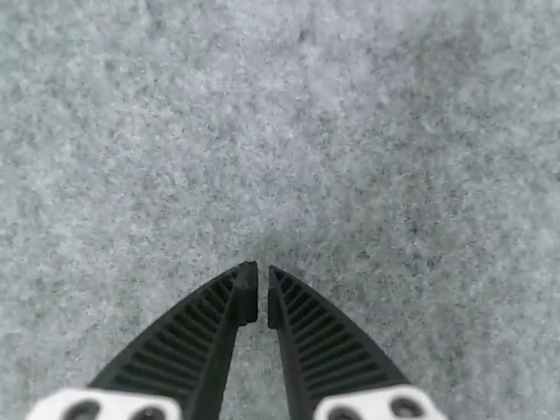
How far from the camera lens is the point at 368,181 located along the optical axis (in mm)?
143

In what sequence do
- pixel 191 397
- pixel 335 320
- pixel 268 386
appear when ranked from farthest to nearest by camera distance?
pixel 268 386
pixel 335 320
pixel 191 397

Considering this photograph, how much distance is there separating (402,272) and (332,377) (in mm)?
65

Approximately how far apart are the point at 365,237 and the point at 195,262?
0.061 m

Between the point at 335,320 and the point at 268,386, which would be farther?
the point at 268,386

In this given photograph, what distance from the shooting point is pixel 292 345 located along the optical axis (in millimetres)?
95

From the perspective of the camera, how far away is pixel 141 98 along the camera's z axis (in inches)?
5.62

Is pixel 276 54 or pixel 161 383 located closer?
pixel 161 383

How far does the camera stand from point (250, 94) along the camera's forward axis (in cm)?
14.5

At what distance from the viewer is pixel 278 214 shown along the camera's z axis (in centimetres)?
14.1

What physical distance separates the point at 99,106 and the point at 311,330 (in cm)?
10.8

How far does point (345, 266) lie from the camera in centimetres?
14.0

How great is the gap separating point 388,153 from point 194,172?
0.231 feet

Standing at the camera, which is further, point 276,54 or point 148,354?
point 276,54

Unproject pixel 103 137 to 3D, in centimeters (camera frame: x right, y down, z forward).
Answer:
(-6.6, -2.6, 14.1)

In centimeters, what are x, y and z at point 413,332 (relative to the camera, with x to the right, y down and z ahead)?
(4.4, 4.3, 13.8)

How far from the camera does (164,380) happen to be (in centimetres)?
8.3

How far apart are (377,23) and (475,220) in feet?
0.268

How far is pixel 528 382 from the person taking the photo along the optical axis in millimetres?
138

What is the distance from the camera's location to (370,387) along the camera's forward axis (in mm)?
83

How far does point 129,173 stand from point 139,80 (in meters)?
0.034

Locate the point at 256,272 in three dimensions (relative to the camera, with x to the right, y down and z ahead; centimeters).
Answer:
(-1.0, 2.0, 12.9)

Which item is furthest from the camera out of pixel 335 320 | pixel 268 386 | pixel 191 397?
pixel 268 386
